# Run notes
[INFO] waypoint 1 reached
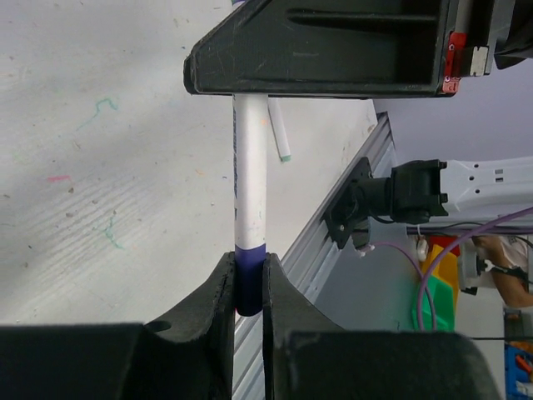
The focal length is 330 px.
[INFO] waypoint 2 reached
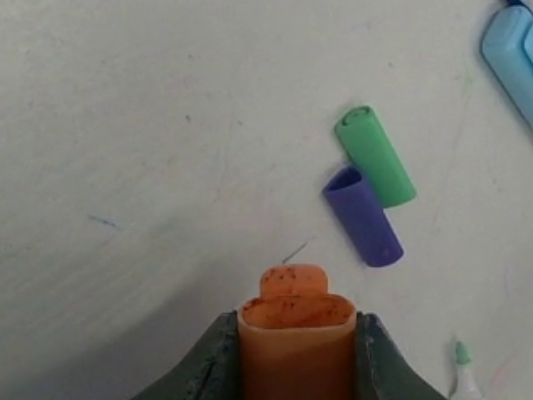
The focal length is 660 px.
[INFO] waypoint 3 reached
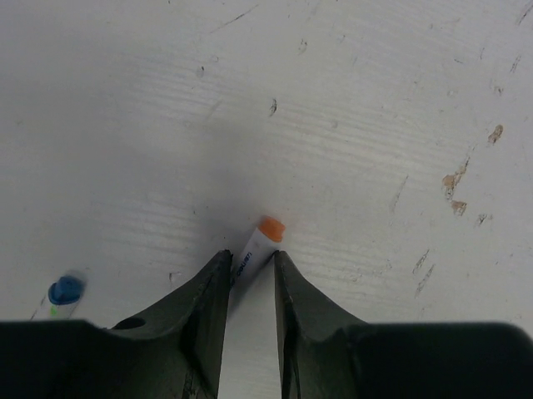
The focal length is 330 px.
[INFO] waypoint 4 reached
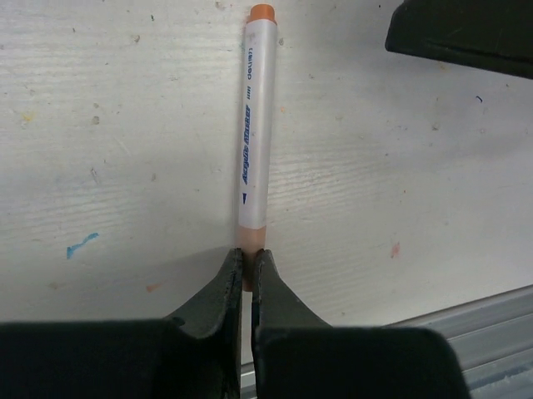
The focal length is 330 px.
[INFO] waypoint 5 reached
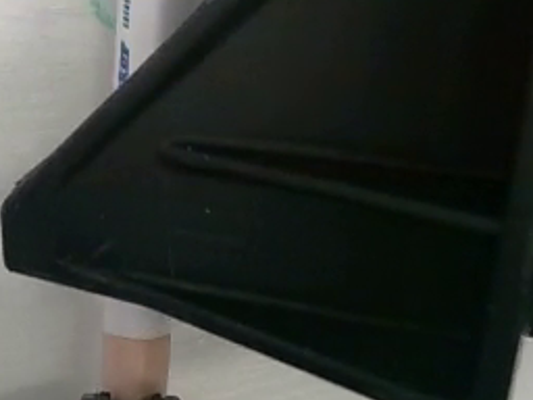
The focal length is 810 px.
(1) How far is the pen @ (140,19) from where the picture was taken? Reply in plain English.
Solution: In this image, the depth of the pen @ (140,19) is roughly 0.146 m.
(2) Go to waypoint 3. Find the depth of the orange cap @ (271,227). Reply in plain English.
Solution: The range from the camera to the orange cap @ (271,227) is 0.148 m.
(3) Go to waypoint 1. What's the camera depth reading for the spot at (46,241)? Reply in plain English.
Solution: The distance from the camera to the spot at (46,241) is 0.193 m.
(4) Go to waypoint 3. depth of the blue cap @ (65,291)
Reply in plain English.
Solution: Measured from the camera, the blue cap @ (65,291) is 0.140 m away.
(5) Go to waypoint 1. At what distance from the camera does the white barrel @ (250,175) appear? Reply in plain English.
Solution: The depth of the white barrel @ (250,175) is 0.116 m.
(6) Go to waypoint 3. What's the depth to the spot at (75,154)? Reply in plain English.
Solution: The camera sees the spot at (75,154) at a depth of 0.132 m.
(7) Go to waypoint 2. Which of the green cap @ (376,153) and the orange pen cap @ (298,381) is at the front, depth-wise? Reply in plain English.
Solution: For the green cap @ (376,153) versus the orange pen cap @ (298,381), closer to the camera is the orange pen cap.
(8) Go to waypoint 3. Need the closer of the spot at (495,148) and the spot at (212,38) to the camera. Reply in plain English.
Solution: Comparing the spot at (495,148) with the spot at (212,38), the nearer to the camera is the spot at (212,38).
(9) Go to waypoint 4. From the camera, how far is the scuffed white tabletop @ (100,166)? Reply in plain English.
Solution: The distance from the camera to the scuffed white tabletop @ (100,166) is 0.135 m.
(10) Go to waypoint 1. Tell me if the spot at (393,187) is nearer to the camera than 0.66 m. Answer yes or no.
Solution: Yes
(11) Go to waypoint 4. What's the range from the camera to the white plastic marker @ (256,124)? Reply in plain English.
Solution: The white plastic marker @ (256,124) appears at a camera distance of 0.139 m.
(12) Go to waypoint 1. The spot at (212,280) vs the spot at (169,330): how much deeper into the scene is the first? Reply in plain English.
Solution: The range offset of the spot at (212,280) beyond the spot at (169,330) is 0.039 m.
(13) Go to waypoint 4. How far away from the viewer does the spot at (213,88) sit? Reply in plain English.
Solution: The photo places the spot at (213,88) at a depth of 0.141 m.
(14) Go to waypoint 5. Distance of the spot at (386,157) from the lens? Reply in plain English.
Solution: From where the picture was taken, the spot at (386,157) is about 0.106 m away.
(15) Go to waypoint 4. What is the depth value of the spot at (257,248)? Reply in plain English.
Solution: The spot at (257,248) is at a depth of 0.148 m.
